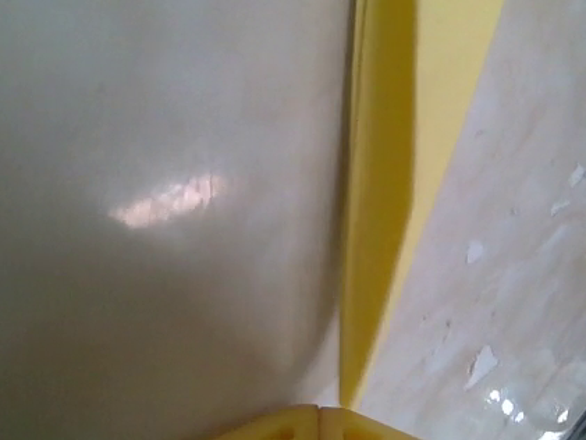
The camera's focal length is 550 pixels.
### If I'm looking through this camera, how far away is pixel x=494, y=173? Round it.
about 4in

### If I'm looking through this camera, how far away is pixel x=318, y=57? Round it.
about 3in

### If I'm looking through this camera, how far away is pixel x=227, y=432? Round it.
about 3in

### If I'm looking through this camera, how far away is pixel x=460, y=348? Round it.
about 5in

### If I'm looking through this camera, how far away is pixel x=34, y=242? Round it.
about 2in

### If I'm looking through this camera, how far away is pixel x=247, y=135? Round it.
about 3in

